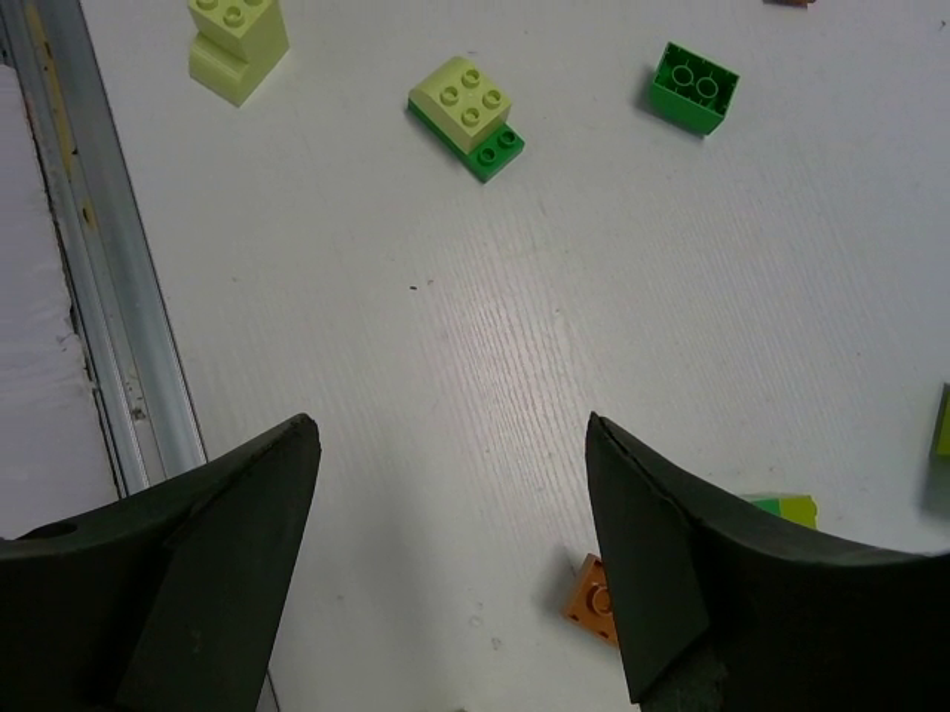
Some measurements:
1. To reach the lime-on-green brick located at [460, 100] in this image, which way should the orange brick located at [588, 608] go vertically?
up
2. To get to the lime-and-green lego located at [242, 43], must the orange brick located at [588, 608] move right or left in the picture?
left
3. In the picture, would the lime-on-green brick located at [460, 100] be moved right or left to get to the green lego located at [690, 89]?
right
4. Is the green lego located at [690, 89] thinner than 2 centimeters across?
no
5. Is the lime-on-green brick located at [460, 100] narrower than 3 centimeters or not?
no
